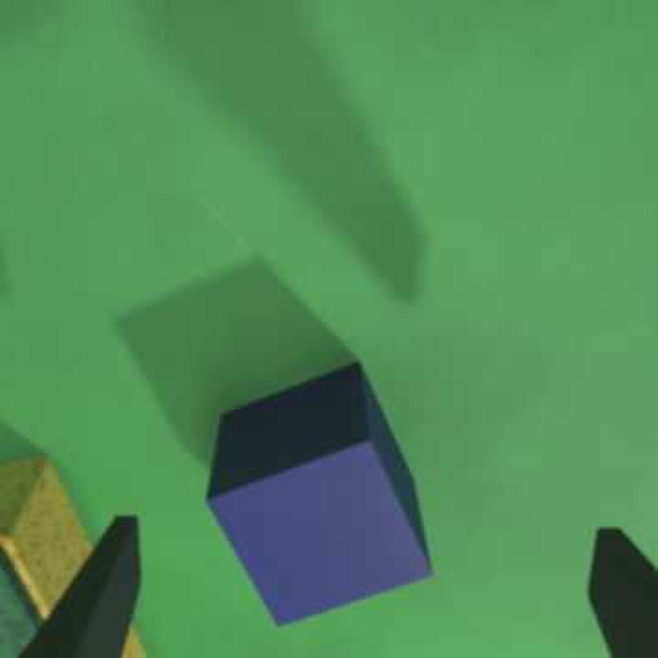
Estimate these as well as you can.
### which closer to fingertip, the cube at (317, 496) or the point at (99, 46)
The cube at (317, 496)

